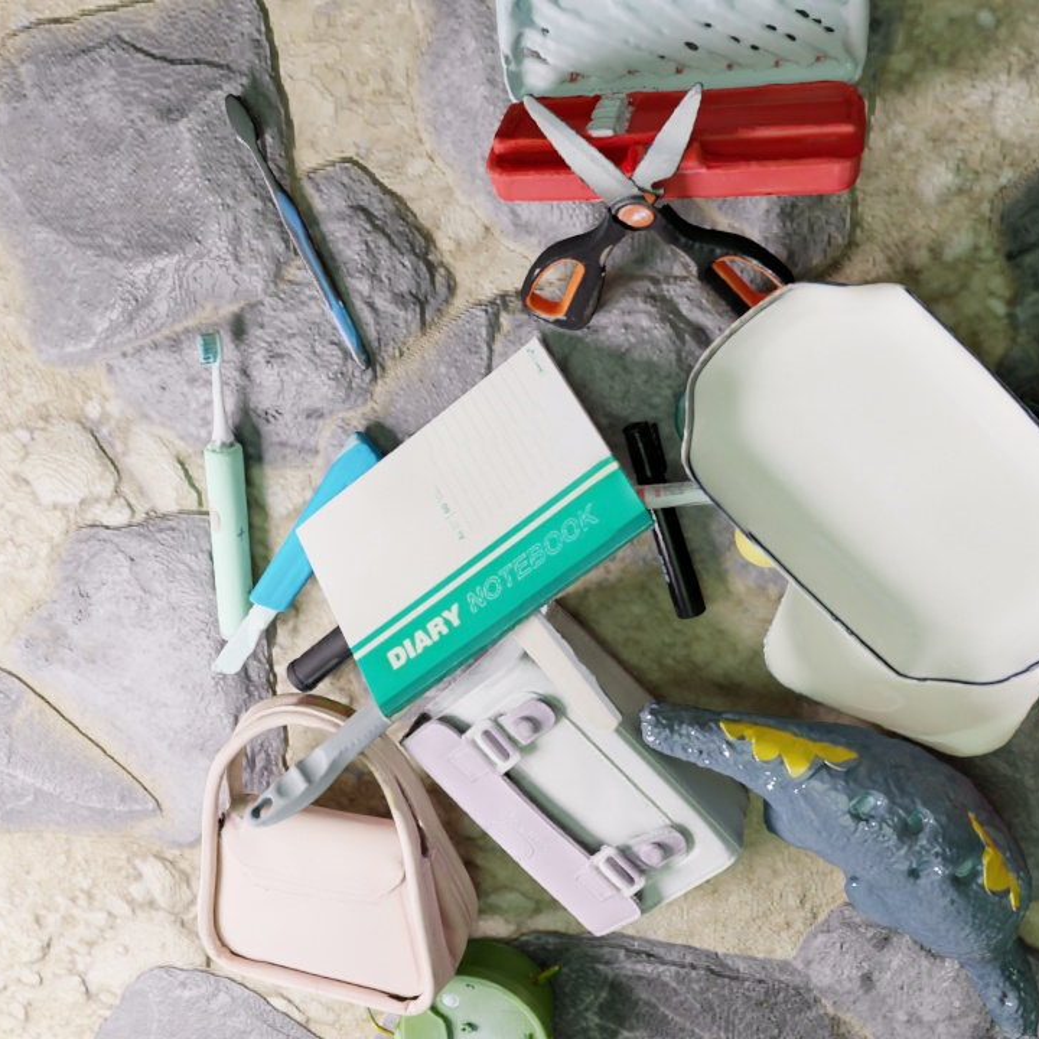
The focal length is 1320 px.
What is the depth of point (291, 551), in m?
0.899
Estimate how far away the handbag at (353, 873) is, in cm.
93.7
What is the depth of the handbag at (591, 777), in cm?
88.7
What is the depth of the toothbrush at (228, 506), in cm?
90.9
